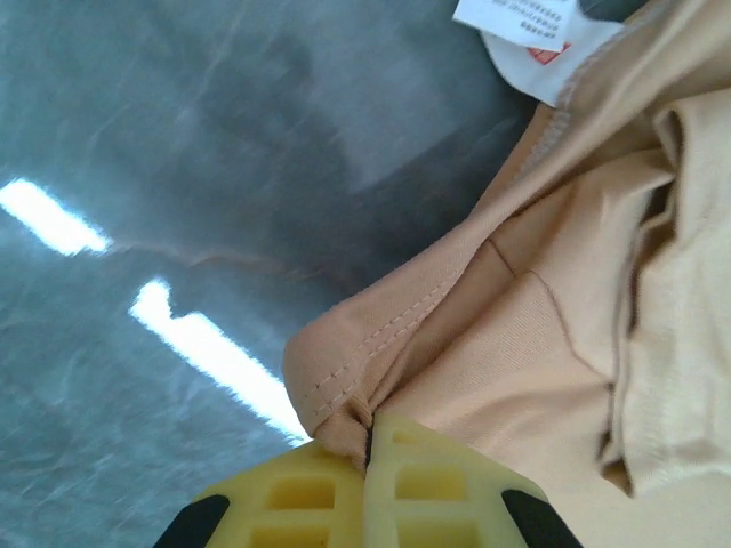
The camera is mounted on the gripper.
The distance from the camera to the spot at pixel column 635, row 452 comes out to 16 cm.
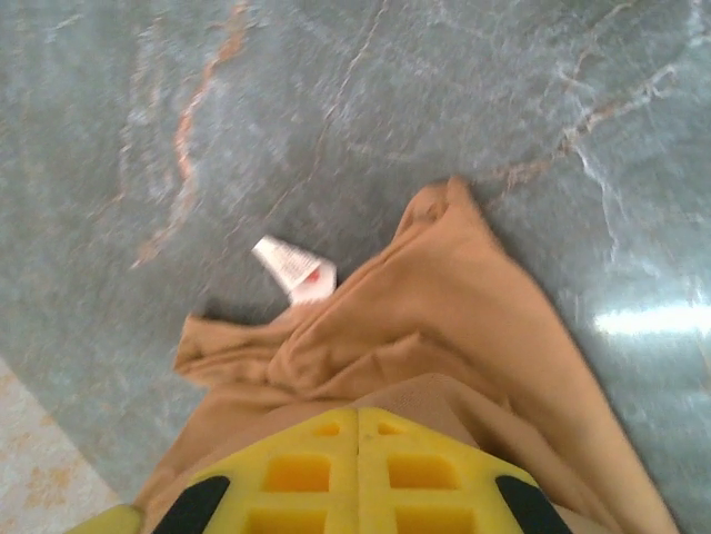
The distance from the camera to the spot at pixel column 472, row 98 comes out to 13 cm.
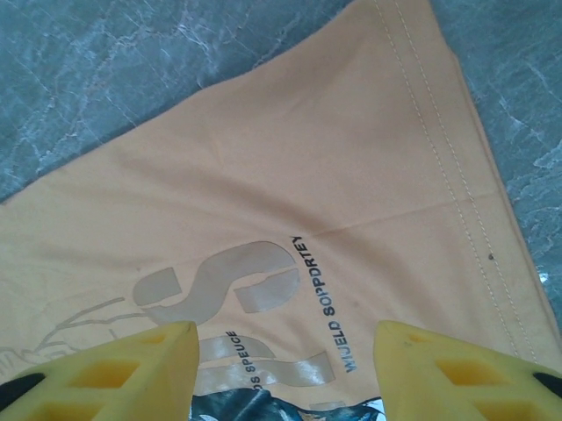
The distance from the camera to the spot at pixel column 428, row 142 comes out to 15 cm.
